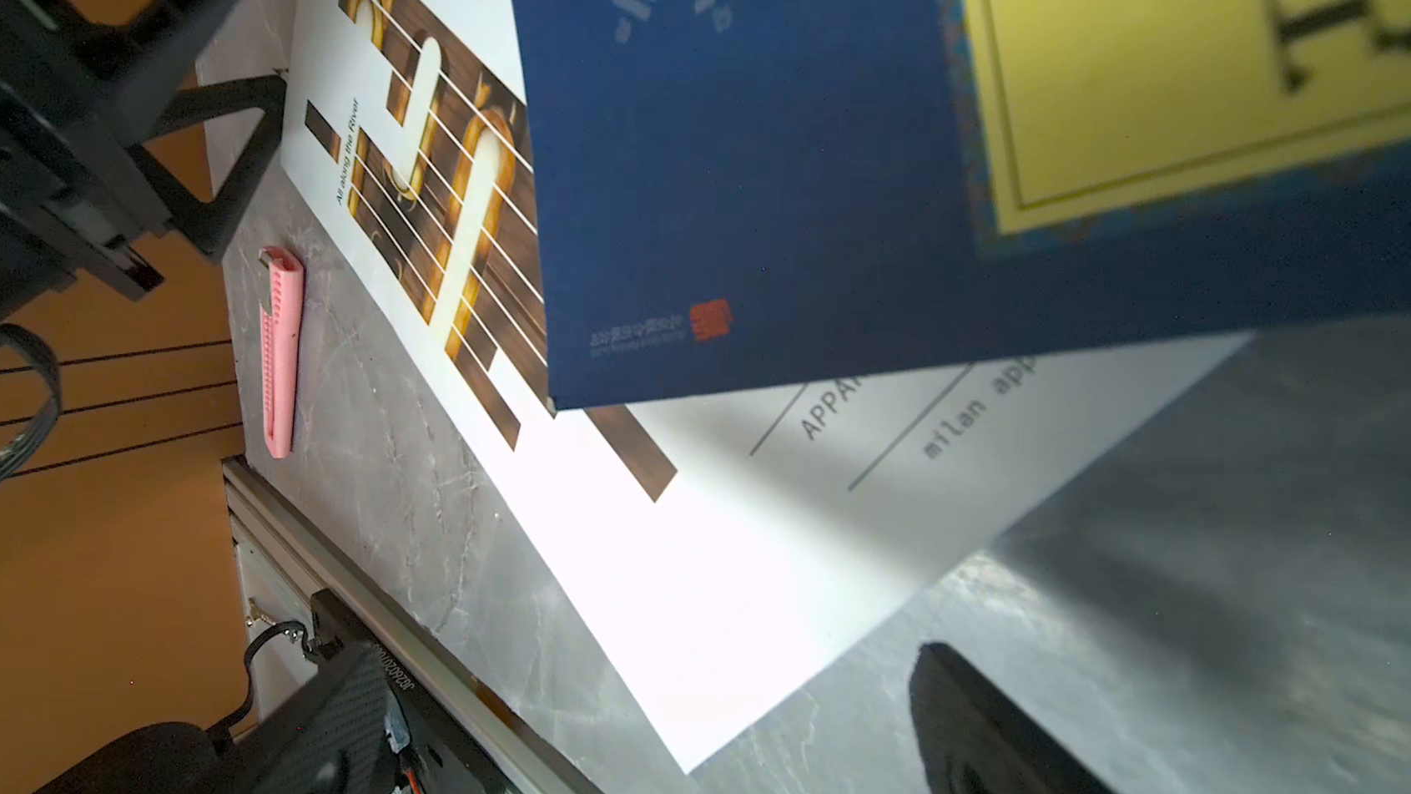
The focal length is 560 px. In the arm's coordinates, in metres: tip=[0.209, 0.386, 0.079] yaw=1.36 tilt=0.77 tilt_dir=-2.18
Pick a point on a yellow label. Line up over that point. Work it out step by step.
Yellow label: pixel (1222, 35)
Going straight down, the gripper lands at: (805, 527)
Gap right in the image ≈ 0.060 m
Gap up in the image ≈ 0.093 m
Image right, in the arm's axes = (cos(yaw), sin(yaw)) = (cos(1.36), sin(1.36)) = (0.209, 0.978)
Image up, in the arm's axes = (-sin(yaw), cos(yaw)) = (-0.978, 0.209)
Move = gap right × image right + gap up × image up = 0.060 × (0.209, 0.978) + 0.093 × (-0.978, 0.209) = (-0.078, 0.078) m
Goal = tip + move = (0.209, 0.386) + (-0.078, 0.078) = (0.131, 0.464) m
Length of the move = √((-0.078)² + 0.078²) = 0.110 m
Lined up before moving (within 0.02 m)? 0.110 ≥ 0.02, so no
